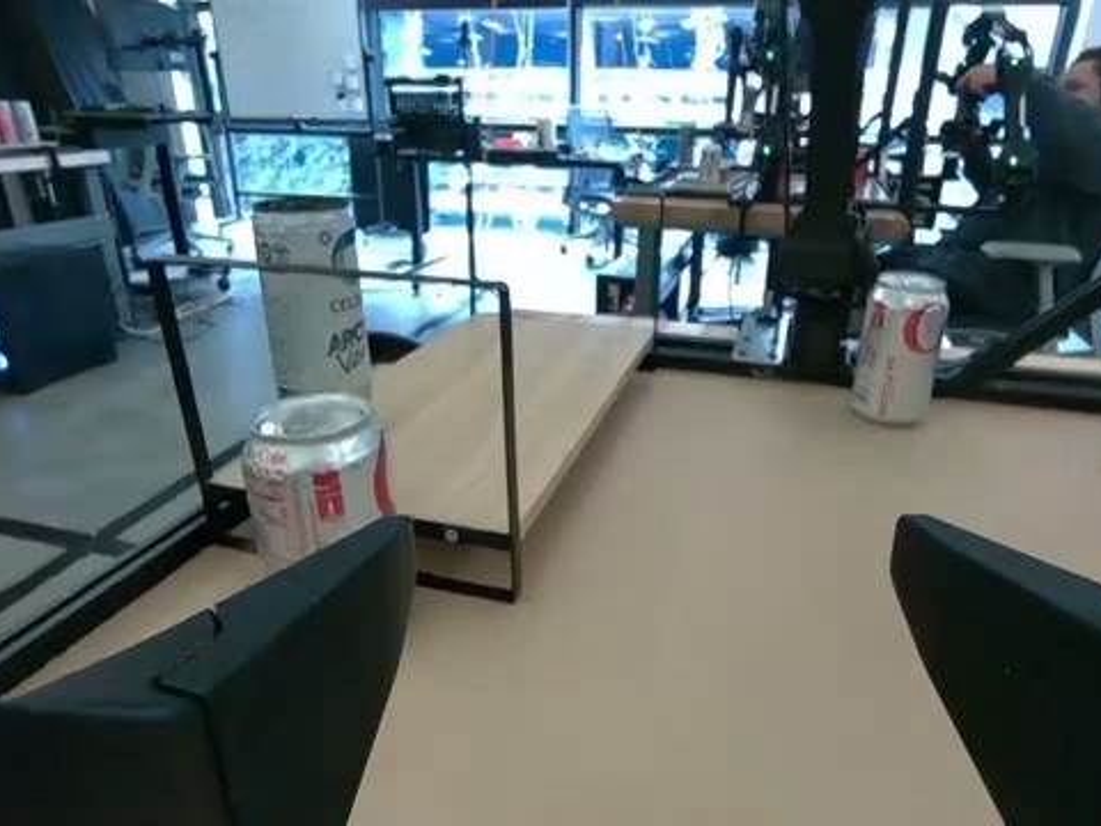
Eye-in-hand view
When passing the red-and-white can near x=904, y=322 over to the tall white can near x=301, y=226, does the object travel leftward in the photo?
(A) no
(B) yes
B
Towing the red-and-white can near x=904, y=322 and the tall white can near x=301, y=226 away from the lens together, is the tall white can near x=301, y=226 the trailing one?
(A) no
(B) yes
B
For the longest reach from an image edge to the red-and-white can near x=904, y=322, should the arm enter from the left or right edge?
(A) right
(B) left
B
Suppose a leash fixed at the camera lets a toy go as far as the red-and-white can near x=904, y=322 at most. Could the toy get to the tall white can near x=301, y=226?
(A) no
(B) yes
B
